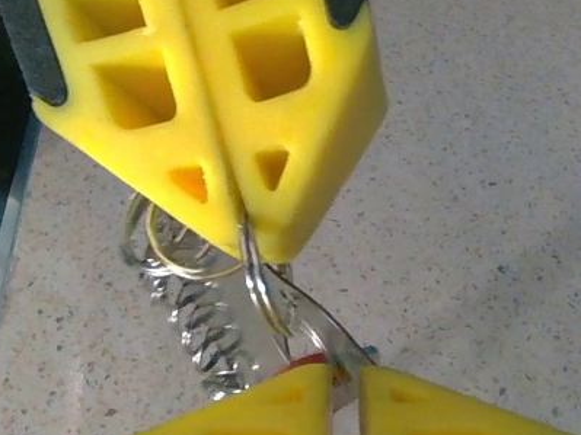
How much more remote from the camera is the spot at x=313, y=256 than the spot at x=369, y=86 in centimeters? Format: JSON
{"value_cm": 25.2}

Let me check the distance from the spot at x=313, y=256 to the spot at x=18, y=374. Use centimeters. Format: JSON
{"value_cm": 16.4}

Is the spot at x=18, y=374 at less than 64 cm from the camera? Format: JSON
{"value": true}

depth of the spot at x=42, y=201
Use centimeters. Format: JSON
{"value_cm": 37.2}

